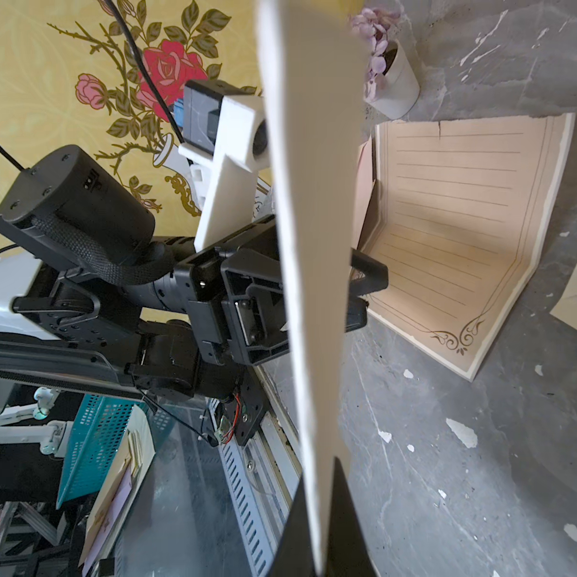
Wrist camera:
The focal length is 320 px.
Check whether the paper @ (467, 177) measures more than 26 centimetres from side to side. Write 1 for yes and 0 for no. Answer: 0
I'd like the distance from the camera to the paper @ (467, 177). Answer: ~27.9 centimetres
